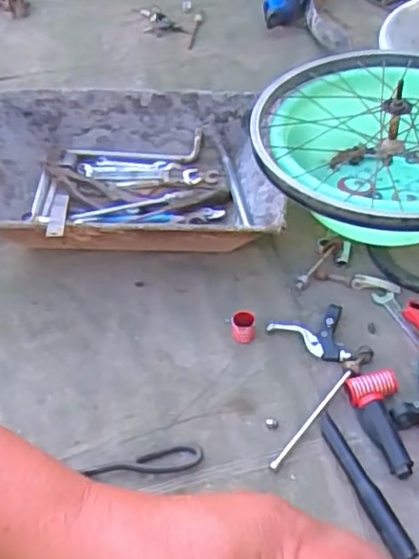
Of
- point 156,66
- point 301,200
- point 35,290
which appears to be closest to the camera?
point 301,200

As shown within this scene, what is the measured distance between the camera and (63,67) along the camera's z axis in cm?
125.5

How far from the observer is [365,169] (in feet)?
3.308

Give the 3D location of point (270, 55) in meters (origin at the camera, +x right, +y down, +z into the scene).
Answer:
(0.118, -0.432, 1.233)

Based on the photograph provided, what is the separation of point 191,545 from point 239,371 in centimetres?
62.4

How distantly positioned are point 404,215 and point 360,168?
0.262 meters

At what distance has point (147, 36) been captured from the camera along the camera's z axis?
130.9 cm

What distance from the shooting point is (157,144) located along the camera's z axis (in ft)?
3.584

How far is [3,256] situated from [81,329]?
7.45 inches

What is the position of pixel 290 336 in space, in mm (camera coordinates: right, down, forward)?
(111, 78, 866)

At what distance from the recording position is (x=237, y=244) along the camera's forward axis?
941mm

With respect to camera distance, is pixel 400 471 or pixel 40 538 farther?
pixel 400 471

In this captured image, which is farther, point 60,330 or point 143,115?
point 143,115

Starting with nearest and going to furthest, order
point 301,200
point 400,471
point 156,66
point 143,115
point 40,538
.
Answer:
point 40,538 < point 400,471 < point 301,200 < point 143,115 < point 156,66

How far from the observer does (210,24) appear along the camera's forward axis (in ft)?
4.212

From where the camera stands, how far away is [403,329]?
2.821 feet

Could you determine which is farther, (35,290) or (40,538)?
(35,290)

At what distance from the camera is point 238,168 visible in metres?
1.036

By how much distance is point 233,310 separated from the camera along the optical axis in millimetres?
912

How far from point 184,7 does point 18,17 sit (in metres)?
0.379

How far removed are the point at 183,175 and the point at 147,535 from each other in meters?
0.864

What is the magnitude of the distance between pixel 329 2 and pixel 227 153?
44.1 centimetres

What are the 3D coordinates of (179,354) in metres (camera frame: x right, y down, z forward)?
(-0.041, 0.102, 0.872)
